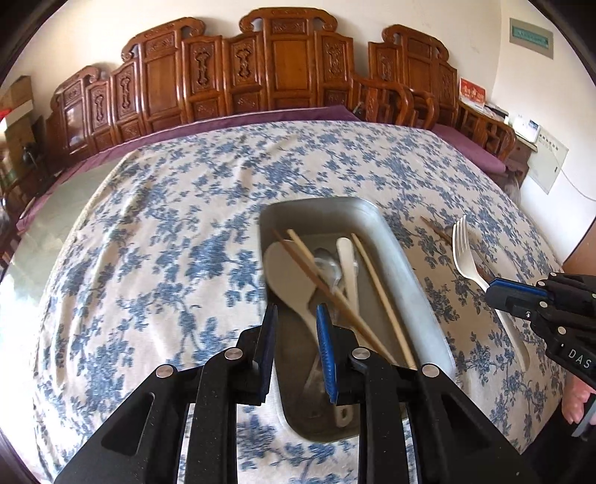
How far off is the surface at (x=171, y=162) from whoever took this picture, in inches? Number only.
16.4
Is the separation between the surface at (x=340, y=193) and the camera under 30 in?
Yes.
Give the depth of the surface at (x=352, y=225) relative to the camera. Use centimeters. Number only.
25.8
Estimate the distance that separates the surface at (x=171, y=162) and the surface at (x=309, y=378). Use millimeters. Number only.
484
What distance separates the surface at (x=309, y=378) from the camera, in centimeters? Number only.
16.7
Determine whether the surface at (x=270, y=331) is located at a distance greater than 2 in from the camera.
Yes.
